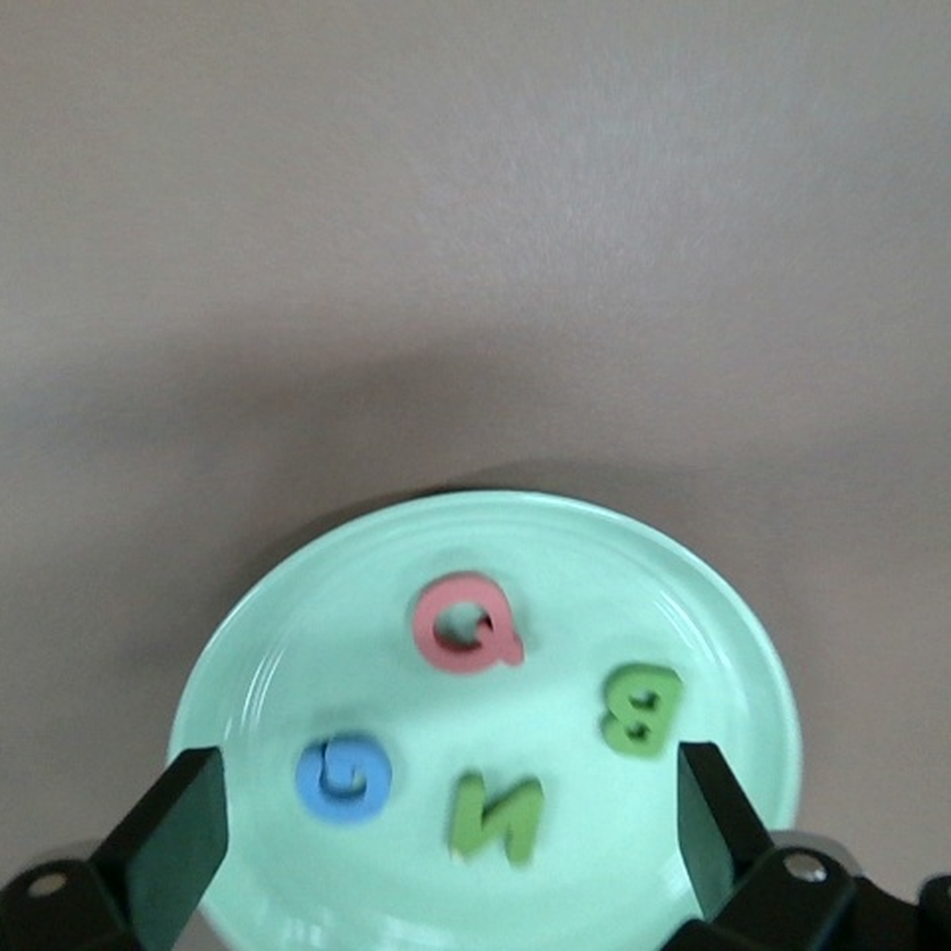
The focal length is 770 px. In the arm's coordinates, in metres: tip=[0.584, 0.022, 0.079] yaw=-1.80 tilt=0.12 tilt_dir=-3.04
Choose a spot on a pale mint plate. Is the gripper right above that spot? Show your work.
Pale mint plate: at (314, 662)
Spot straight below the gripper: (455, 608)
Offset right in the image ≈ -0.047 m
Offset up in the image ≈ -0.020 m
Image right, in the arm's axes = (cos(yaw), sin(yaw)) = (cos(-1.80), sin(-1.80)) = (-0.227, -0.974)
Image up, in the arm's axes = (-sin(yaw), cos(yaw)) = (0.974, -0.227)
Move = offset right × image right + offset up × image up = -0.047 × (-0.227, -0.974) + (-0.020) × (0.974, -0.227) = (-0.009, 0.050) m
Goal = tip + move = (0.584, 0.022) + (-0.009, 0.050) = (0.575, 0.072) m
Distance to move = √((-0.009)² + 0.050²) = 0.051 m
Lined up (within 0.02 m)? 0.051 ≥ 0.02, so no
